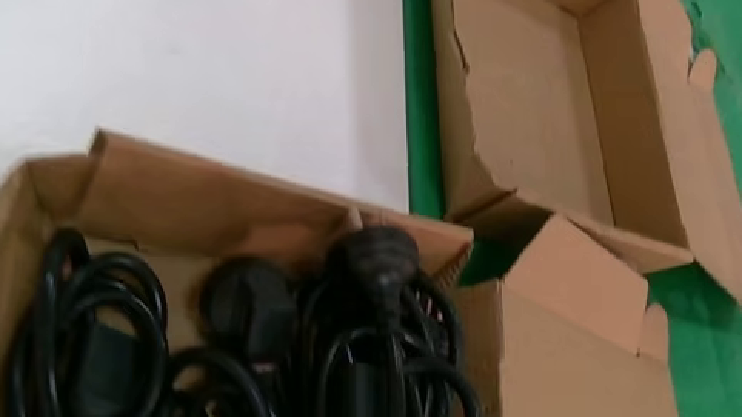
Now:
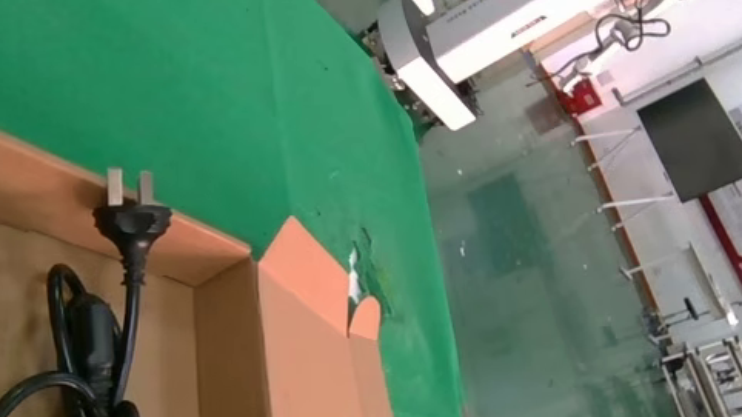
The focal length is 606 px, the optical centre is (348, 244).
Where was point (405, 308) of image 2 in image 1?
[735, 76]
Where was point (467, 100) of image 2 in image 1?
out of view
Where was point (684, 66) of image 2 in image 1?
out of view
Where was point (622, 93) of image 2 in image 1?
out of view
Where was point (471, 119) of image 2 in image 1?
out of view
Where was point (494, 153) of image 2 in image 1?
out of view
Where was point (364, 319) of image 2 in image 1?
[701, 70]
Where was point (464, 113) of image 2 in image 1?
out of view
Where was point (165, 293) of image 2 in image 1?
[562, 16]
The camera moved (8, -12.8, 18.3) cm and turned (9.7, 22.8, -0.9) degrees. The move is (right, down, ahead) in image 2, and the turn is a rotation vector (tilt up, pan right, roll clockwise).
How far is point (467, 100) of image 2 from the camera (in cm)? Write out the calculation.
In image 1: out of view, so can't triangulate
Depth by eye ≈ 321.3 cm
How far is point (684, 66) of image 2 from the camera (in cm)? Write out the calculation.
In image 1: out of view, so can't triangulate
Depth by eye ≈ 684.8 cm
